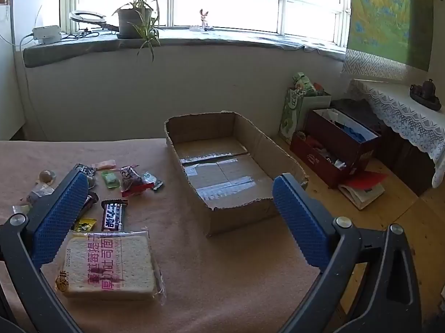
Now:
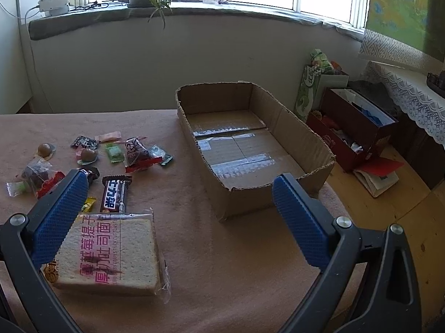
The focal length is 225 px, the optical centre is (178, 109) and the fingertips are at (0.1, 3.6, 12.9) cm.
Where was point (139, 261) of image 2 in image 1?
[138, 271]
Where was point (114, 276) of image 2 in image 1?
[117, 283]
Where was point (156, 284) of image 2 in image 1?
[153, 289]
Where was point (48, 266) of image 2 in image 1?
[59, 277]
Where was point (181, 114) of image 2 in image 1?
[169, 143]
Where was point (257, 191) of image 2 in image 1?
[238, 209]
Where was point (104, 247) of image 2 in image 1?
[108, 260]
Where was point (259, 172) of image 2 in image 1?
[240, 194]
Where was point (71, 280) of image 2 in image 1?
[79, 289]
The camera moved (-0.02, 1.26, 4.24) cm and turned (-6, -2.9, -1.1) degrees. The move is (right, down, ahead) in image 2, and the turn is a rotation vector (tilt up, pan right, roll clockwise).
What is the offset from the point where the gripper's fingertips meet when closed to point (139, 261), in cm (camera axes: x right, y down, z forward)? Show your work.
Match in image 1: (138, 271)
Lens distortion: too large to triangulate
Depth ≈ 16.5 cm
Right of the camera ≈ -3.5 cm
Down from the camera ≈ 13.7 cm
Offset = (right, down, depth) − fingertips = (-3.5, 13.7, 16.5) − (0.1, 3.6, 12.9) = (-3.6, 10.1, 3.6) cm
Between the fingers? no
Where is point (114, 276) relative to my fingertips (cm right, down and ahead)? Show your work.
Match in image 1: (117, 283)
Lens distortion: too large to triangulate
Depth ≈ 15.0 cm
Right of the camera ≈ -5.6 cm
Down from the camera ≈ 14.6 cm
Offset = (right, down, depth) − fingertips = (-5.6, 14.6, 15.0) − (0.1, 3.6, 12.9) = (-5.7, 11.0, 2.1) cm
Between the fingers? no
